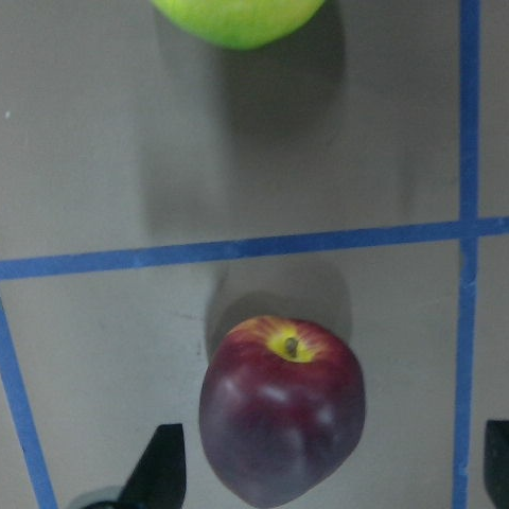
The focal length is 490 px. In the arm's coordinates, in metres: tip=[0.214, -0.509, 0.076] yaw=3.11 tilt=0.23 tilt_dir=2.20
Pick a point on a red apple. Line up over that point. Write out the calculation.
Red apple: pixel (282, 413)
Where the gripper would land: (309, 367)
Error right in the image ≈ -0.013 m
Error up in the image ≈ -0.012 m
Image right, in the arm's axes = (cos(yaw), sin(yaw)) = (cos(3.11), sin(3.11)) = (-1.000, 0.032)
Image up, in the arm's axes = (-sin(yaw), cos(yaw)) = (-0.032, -1.000)
Move = error right × image right + error up × image up = -0.013 × (-1.000, 0.032) + (-0.012) × (-0.032, -1.000) = (0.013, 0.012) m
Goal = tip + move = (0.214, -0.509) + (0.013, 0.012) = (0.227, -0.497) m
Length of the move = √(0.013² + 0.012²) = 0.018 m
Lined up before the move (within 0.02 m)? 0.018 < 0.02, so yes
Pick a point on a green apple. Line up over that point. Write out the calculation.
Green apple: pixel (230, 23)
Where the gripper would land: (309, 367)
Error right in the image ≈ -0.023 m
Error up in the image ≈ 0.131 m
Image right, in the arm's axes = (cos(yaw), sin(yaw)) = (cos(3.11), sin(3.11)) = (-1.000, 0.032)
Image up, in the arm's axes = (-sin(yaw), cos(yaw)) = (-0.032, -1.000)
Move = error right × image right + error up × image up = -0.023 × (-1.000, 0.032) + 0.131 × (-0.032, -1.000) = (0.019, -0.132) m
Goal = tip + move = (0.214, -0.509) + (0.019, -0.132) = (0.233, -0.641) m
Length of the move = √(0.019² + (-0.132)²) = 0.133 m
Lined up before the move (within 0.02 m)? 0.133 ≥ 0.02, so no
